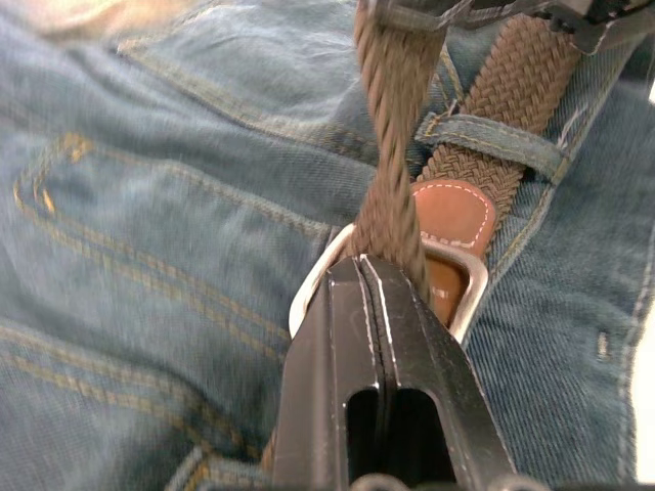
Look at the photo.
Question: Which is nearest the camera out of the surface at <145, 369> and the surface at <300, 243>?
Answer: The surface at <145, 369>.

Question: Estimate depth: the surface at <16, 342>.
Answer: ~11.2 cm.

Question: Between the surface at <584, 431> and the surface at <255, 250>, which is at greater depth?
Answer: The surface at <255, 250>.

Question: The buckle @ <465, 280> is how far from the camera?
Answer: ~10.9 cm.

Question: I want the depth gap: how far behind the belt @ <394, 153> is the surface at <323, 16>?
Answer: ~15.1 cm.

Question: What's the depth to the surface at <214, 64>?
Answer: ~20.6 cm.

